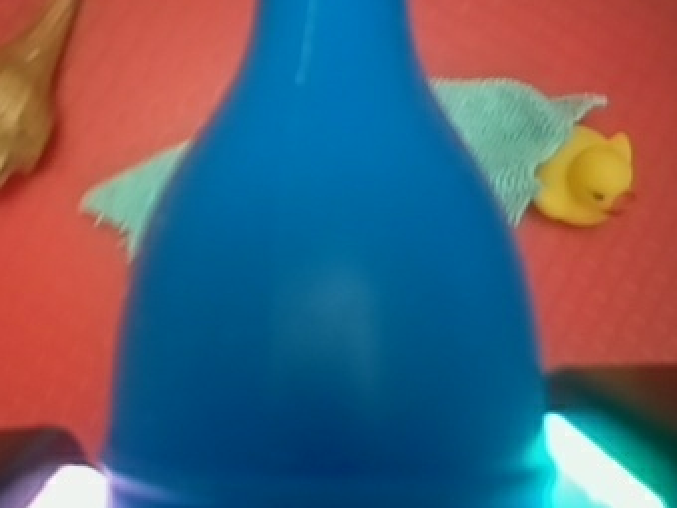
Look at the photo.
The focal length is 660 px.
Q1. Depth estimate for the spot at pixel [490, 62], please. Use cm. A rough figure will do. Digits only.
A1. 23

Q2. Estimate the distance between the camera and the spot at pixel [602, 2]. Use cm. A rough figure will do. Digits only.
A2. 23

Q3. Please tell me the depth of the spot at pixel [600, 126] as seen from the camera. Use cm. A rough figure will do. Digits only.
A3. 23

Q4. Estimate how far from the lens the spot at pixel [578, 124] is. Use cm. A rough figure will do. Digits only.
A4. 22

Q5. What's the distance from my viewpoint to the spot at pixel [558, 96] (cm)? A rough figure will do. Digits only.
A5. 23

Q6. what's the real distance the spot at pixel [174, 58] to the spot at pixel [490, 62]
Use cm. A rough figure will do. Digits only.
A6. 11

Q7. Looking at this photo, what's the depth of the spot at pixel [174, 58] (cm)? A rough figure will do. Digits only.
A7. 22

